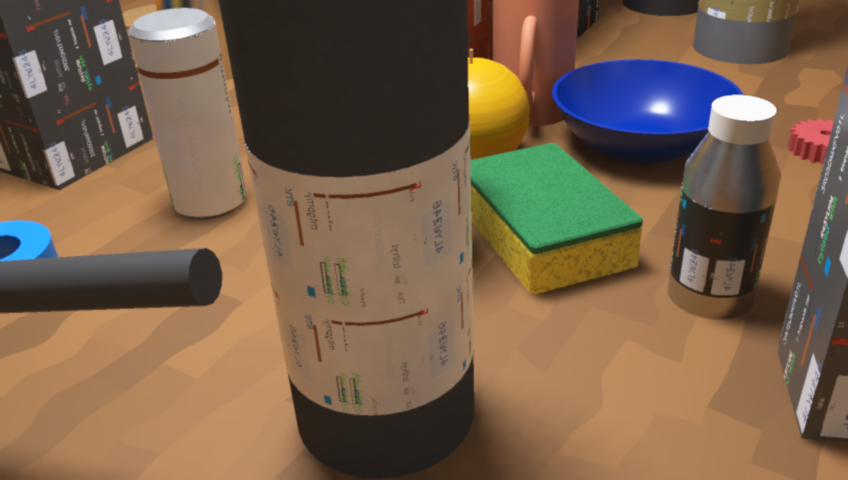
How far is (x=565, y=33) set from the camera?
0.630 metres

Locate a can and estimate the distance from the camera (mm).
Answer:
(190, 110), 518 mm

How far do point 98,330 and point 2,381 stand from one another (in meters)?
0.056

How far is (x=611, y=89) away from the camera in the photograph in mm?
663

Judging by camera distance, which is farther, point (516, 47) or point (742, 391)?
point (516, 47)

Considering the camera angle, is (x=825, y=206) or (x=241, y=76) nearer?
(x=241, y=76)

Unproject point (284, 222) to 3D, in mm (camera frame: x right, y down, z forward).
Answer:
(-52, -7, 304)

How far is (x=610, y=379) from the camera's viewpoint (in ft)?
1.359

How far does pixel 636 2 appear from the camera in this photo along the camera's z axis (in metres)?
0.889

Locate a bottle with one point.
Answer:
[725,211]

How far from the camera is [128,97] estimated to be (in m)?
0.645

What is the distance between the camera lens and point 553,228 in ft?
1.542

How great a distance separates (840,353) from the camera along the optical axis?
34.5cm

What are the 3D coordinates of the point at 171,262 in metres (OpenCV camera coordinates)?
(-0.093, 0.008, 0.301)

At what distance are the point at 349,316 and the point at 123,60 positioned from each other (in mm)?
412

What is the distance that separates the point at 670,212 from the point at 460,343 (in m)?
0.253

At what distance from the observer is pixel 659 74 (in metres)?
0.659

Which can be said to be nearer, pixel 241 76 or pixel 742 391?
pixel 241 76

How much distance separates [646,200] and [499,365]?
19.8cm
